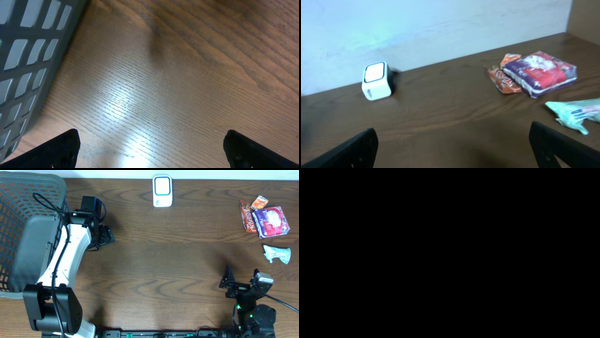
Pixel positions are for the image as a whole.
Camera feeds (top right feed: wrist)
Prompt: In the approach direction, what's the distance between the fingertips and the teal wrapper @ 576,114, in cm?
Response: Approx. 16.5 cm.

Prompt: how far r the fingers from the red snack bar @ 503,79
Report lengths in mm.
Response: Approx. 367 mm.

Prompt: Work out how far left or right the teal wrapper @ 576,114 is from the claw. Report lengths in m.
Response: Right: 0.242 m.

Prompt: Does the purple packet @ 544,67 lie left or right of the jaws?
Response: Right.

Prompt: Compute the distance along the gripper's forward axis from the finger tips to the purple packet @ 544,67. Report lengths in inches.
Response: Approx. 11.6 in.

